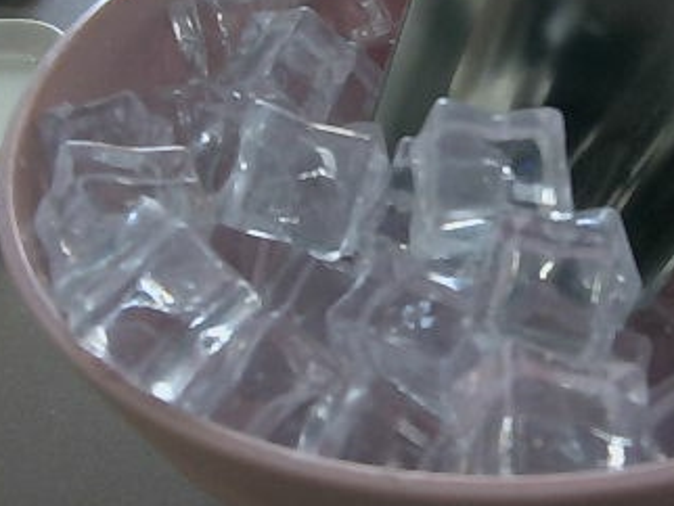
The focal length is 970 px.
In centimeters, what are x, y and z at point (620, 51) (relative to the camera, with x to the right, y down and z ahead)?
(5.5, -3.9, 18.2)

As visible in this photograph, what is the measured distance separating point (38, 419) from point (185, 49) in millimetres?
109

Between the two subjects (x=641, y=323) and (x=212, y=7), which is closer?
(x=641, y=323)

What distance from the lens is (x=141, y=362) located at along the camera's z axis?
0.521ft

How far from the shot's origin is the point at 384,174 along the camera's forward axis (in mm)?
177

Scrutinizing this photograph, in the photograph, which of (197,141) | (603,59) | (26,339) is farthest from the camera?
(26,339)

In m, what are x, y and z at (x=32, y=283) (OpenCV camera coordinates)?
(-0.047, 0.004, 0.158)

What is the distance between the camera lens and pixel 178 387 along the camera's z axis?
157 millimetres

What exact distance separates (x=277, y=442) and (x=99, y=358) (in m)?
0.03

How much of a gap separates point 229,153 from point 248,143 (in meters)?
0.02

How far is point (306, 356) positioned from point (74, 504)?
0.12 m

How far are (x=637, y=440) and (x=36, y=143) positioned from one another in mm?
117

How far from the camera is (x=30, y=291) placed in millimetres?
157

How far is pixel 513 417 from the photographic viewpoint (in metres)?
0.14

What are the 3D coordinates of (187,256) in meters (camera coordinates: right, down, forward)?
(-0.024, 0.000, 0.163)

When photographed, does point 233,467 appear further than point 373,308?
No

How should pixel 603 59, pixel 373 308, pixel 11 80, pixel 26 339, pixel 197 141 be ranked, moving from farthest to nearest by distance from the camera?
pixel 11 80 → pixel 26 339 → pixel 197 141 → pixel 603 59 → pixel 373 308

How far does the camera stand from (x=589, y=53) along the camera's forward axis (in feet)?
0.60

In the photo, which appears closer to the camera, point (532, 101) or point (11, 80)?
point (532, 101)

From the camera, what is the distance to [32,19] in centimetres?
42.6

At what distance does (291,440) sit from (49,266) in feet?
0.16

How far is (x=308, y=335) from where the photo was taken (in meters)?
0.16

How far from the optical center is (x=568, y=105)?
186mm
